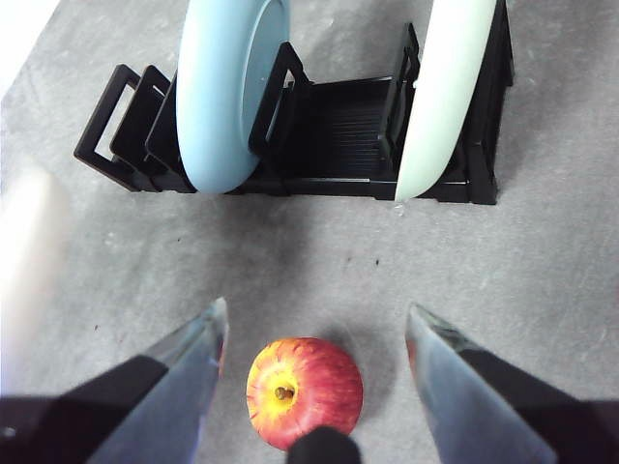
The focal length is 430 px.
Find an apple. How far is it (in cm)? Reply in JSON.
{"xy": [304, 382], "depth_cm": 25.9}
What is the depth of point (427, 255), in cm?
32.3
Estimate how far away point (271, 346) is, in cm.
28.0
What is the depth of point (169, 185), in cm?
46.6
